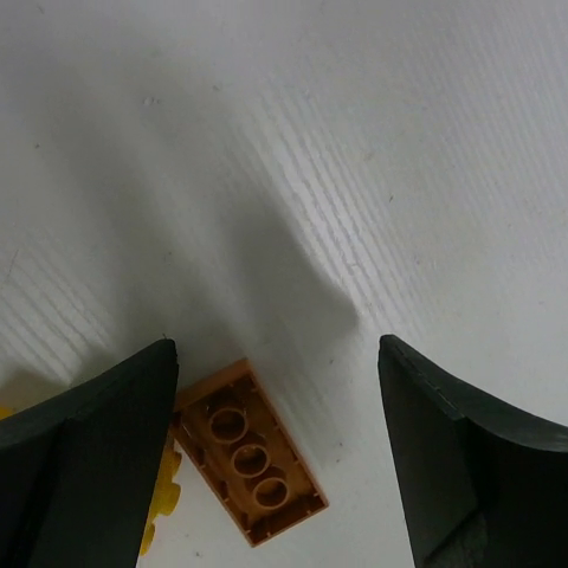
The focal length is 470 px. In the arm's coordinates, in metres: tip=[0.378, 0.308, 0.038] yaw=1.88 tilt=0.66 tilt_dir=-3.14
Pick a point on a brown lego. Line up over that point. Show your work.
Brown lego: at (228, 428)
Where the gripper would land: (272, 338)
Error right in the image ≈ -0.017 m
Error up in the image ≈ -0.028 m
Image right, in the arm's axes = (cos(yaw), sin(yaw)) = (cos(1.88), sin(1.88)) = (-0.304, 0.953)
Image up, in the arm's axes = (-sin(yaw), cos(yaw)) = (-0.953, -0.304)
Move = error right × image right + error up × image up = -0.017 × (-0.304, 0.953) + (-0.028) × (-0.953, -0.304) = (0.032, -0.008) m
Target = tip + move = (0.378, 0.308) + (0.032, -0.008) = (0.410, 0.300) m
Length of the move = √(0.032² + (-0.008)²) = 0.033 m
Lined up to begin with (within 0.02 m)? 0.033 ≥ 0.02, so no
